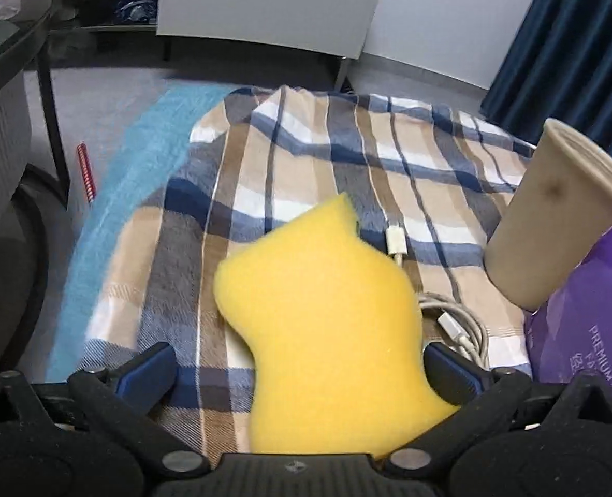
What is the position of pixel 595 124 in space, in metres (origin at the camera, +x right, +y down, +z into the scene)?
(0.937, -0.407, 0.938)

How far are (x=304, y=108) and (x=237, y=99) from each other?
57 mm

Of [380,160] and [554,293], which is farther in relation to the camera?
[380,160]

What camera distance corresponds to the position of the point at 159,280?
0.166m

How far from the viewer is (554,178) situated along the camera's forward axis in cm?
18.3

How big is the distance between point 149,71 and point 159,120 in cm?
109.6

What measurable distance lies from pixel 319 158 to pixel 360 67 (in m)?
1.450

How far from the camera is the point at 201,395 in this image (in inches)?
5.69

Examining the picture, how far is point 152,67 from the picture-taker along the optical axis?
116.3cm

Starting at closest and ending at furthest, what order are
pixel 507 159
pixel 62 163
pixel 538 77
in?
pixel 507 159 < pixel 62 163 < pixel 538 77

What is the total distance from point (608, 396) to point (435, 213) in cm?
22.1

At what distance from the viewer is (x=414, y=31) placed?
1.441m

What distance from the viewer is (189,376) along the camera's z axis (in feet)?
0.489

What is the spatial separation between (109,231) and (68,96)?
1099mm

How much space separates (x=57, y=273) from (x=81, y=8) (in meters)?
0.962

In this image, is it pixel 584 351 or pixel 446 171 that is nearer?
pixel 584 351

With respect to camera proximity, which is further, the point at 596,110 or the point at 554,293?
the point at 596,110

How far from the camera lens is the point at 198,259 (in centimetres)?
18.6

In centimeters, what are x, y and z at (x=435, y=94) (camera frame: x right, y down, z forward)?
(58.1, -68.9, 155.8)

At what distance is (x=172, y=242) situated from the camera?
179 millimetres

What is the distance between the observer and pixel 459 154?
13.99 inches

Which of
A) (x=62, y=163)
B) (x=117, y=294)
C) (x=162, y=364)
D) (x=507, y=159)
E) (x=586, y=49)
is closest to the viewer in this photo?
(x=162, y=364)

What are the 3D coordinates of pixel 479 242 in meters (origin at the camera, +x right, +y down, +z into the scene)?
(0.130, -0.005, 0.267)
